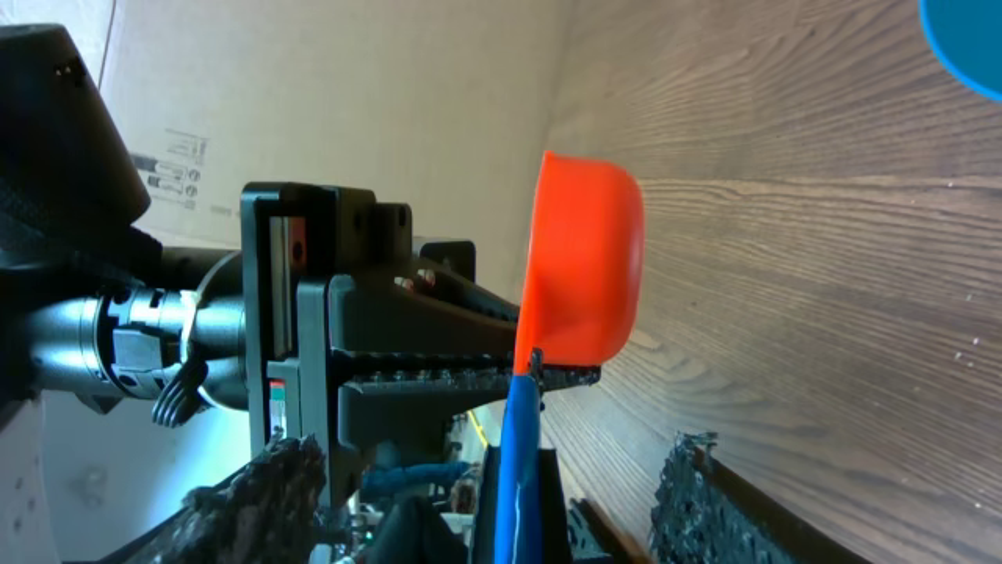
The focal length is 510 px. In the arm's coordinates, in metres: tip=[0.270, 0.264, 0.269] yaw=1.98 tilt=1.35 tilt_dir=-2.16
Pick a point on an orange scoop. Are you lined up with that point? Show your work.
Orange scoop: at (586, 245)
Spot straight below the gripper: right of the picture
Offset right in the picture ~ 0.004 m
Offset up in the picture ~ 0.054 m
Picture right, in the arm's axes = (cos(yaw), sin(yaw)) = (cos(1.98), sin(1.98)) = (-0.398, 0.917)
Picture up, in the arm's axes = (-sin(yaw), cos(yaw)) = (-0.917, -0.398)
Move = offset right * picture right + offset up * picture up = 0.004 * (-0.398, 0.917) + 0.054 * (-0.917, -0.398) = (-0.051, -0.018) m
New position = tip + move = (0.270, 0.264) + (-0.051, -0.018) = (0.219, 0.246) m
Distance to move = sqrt((-0.051)**2 + (-0.018)**2) = 0.054 m
Lined up (within 0.02 m)? 0.054 >= 0.02, so no
